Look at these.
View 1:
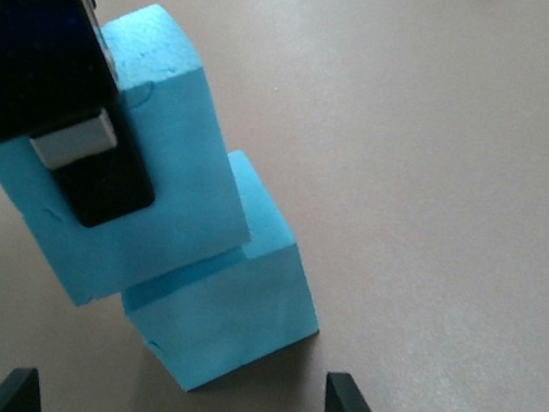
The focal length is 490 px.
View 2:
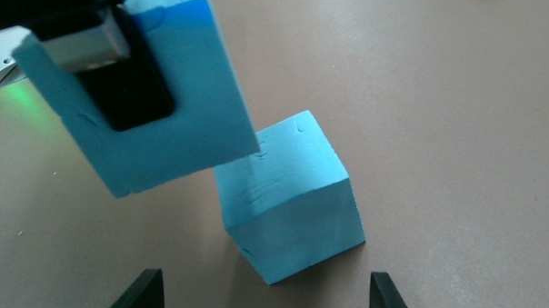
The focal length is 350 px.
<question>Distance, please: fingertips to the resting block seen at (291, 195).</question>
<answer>Roughly 4.0 centimeters.</answer>
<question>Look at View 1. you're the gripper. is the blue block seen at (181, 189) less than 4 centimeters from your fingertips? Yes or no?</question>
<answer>No.</answer>
